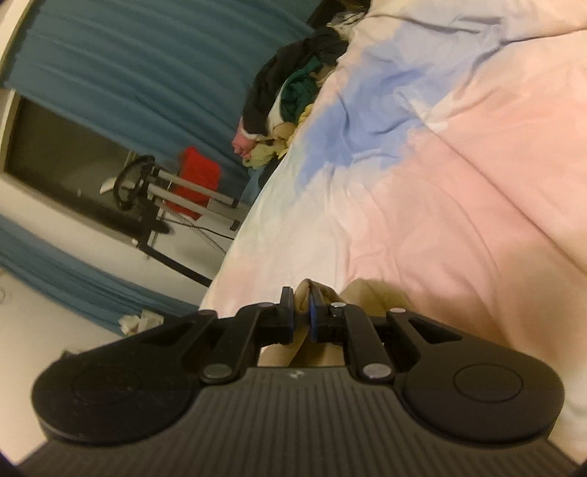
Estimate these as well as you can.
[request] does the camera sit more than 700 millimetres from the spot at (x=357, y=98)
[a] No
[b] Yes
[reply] [a] No
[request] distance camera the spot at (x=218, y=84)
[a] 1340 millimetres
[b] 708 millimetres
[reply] [a] 1340 millimetres
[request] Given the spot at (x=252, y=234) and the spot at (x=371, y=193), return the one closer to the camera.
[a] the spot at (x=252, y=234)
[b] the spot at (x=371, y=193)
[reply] [b] the spot at (x=371, y=193)
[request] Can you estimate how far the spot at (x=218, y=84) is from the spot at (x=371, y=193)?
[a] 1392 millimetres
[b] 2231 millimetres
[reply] [a] 1392 millimetres
